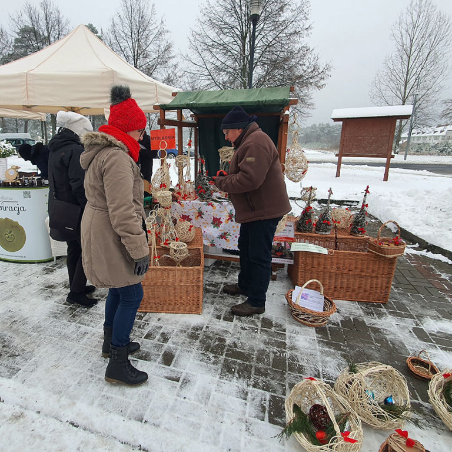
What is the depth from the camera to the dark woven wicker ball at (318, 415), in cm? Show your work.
Edges: (318, 404), (318, 430)
True span across the line of sight: about 15.5 cm
Apparent span = 430 - 404 = 26 px
Focal length: about 300 px
Depth = focal length * true span / apparent span = 300 * 15.5 / 26 = 178.8 cm
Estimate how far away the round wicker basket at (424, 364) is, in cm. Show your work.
Edges: (412, 355), (429, 381)
True span across the line of sight: about 23.9 cm
Apparent span = sqrt((429 - 412)^2 + (381 - 355)^2) = 31 px
Depth = focal length * true span / apparent span = 300 * 23.9 / 31 = 231.3 cm
